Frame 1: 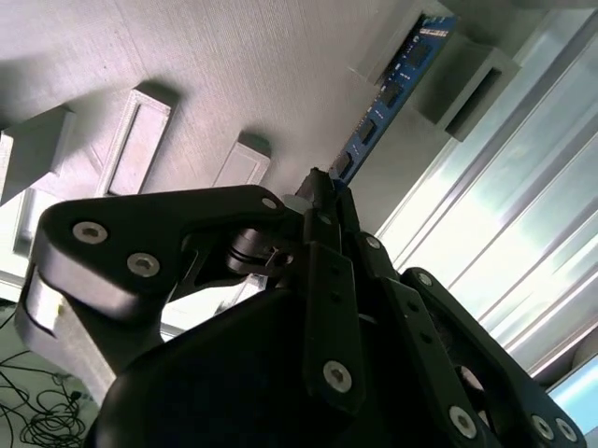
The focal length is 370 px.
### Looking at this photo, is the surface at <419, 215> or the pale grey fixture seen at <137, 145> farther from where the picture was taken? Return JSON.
{"estimate": "surface at <419, 215>"}

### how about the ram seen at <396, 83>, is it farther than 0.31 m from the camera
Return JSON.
{"estimate": false}

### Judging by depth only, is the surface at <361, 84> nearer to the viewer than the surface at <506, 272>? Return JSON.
{"estimate": true}

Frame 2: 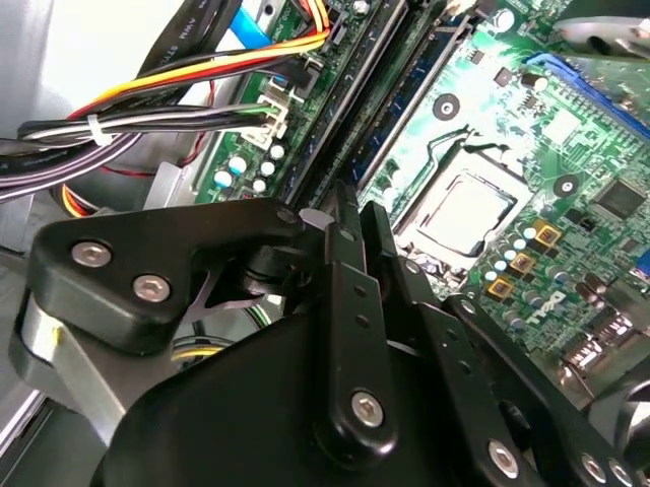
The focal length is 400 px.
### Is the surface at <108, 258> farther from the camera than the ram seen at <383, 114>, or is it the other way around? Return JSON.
{"estimate": "ram seen at <383, 114>"}

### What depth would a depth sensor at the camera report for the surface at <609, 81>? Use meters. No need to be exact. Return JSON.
{"estimate_m": 0.14}

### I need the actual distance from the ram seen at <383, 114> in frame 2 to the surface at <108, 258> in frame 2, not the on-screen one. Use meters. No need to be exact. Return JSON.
{"estimate_m": 0.13}

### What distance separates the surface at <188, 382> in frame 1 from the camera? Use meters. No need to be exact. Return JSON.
{"estimate_m": 0.06}

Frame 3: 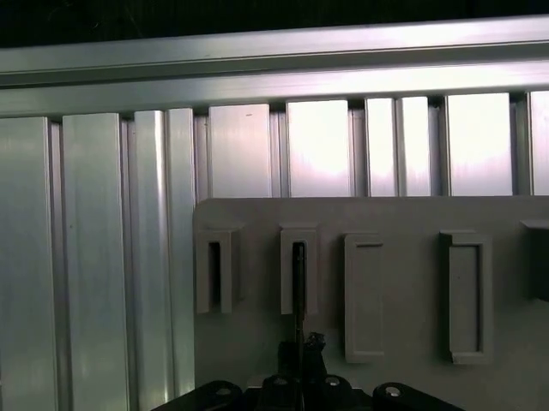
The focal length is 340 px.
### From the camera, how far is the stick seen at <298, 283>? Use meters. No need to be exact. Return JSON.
{"estimate_m": 0.15}

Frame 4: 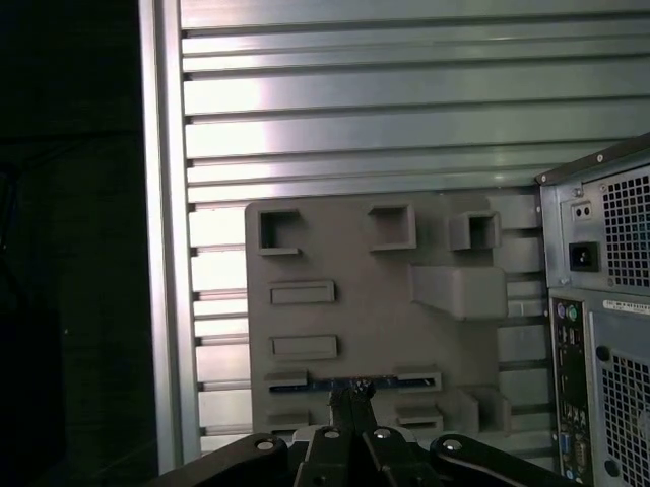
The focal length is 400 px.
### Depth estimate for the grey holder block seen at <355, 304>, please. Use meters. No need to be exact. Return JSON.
{"estimate_m": 0.35}

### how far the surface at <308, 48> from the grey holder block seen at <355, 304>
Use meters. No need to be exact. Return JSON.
{"estimate_m": 0.24}

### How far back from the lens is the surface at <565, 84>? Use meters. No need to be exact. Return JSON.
{"estimate_m": 0.37}

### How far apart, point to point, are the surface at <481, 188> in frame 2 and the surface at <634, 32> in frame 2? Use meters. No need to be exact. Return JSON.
{"estimate_m": 0.09}

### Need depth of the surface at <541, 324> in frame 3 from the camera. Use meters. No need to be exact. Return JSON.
{"estimate_m": 0.16}

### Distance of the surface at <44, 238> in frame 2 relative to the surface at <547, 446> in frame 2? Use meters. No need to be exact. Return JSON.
{"estimate_m": 0.11}

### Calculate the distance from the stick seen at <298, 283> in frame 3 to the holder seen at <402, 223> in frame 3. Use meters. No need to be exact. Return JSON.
{"estimate_m": 0.06}

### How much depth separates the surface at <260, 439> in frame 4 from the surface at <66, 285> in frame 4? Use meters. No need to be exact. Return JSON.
{"estimate_m": 1.06}

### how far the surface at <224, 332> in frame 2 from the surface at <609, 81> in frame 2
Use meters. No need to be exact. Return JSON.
{"estimate_m": 0.22}

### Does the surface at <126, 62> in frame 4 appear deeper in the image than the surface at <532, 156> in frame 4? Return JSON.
{"estimate": true}

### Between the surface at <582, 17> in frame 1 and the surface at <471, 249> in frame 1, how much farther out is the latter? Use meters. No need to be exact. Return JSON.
{"estimate_m": 0.06}

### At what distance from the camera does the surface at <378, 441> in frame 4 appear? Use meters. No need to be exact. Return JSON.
{"estimate_m": 0.11}

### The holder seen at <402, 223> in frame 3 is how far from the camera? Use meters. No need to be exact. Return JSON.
{"estimate_m": 0.16}

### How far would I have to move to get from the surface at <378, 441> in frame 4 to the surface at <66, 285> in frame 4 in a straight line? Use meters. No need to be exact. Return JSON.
{"estimate_m": 1.31}

